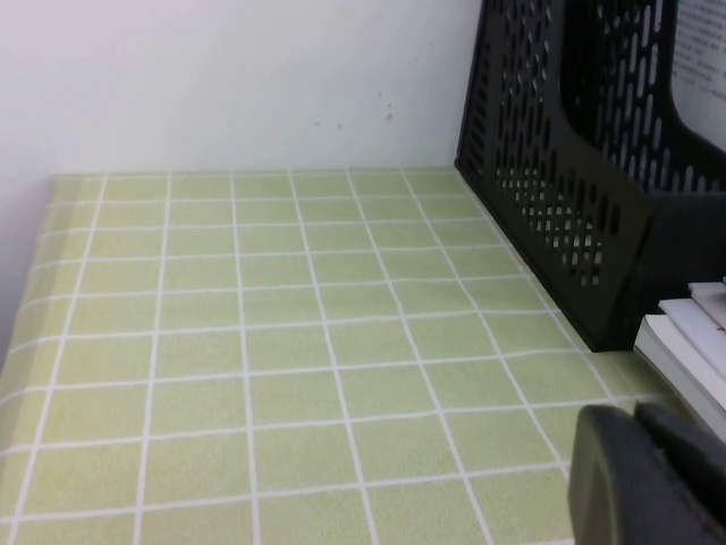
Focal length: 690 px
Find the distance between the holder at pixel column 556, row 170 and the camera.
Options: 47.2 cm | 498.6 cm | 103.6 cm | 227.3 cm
47.2 cm
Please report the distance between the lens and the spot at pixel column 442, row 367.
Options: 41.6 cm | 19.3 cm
41.6 cm
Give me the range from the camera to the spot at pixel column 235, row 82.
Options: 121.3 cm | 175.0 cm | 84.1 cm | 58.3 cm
58.3 cm
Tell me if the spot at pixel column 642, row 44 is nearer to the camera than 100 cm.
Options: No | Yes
Yes
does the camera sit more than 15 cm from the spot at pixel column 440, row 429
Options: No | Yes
Yes
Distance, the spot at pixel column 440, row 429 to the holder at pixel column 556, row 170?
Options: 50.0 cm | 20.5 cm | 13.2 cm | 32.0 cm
20.5 cm
